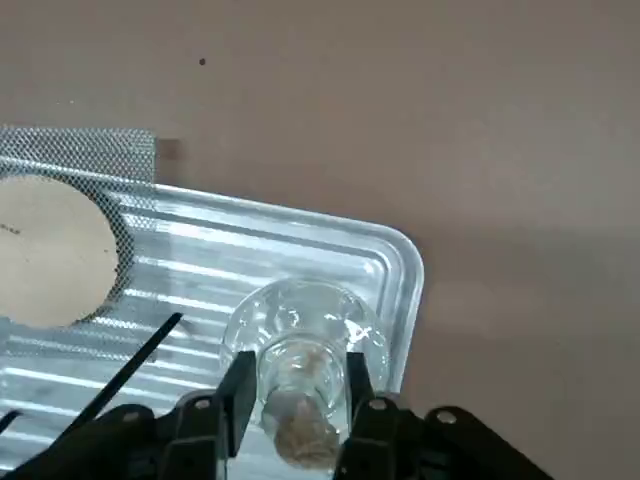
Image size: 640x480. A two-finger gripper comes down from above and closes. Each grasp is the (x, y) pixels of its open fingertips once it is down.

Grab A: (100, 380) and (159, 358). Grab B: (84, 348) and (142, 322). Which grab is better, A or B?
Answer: A

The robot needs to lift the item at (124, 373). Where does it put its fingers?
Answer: [[108, 347], [163, 372]]

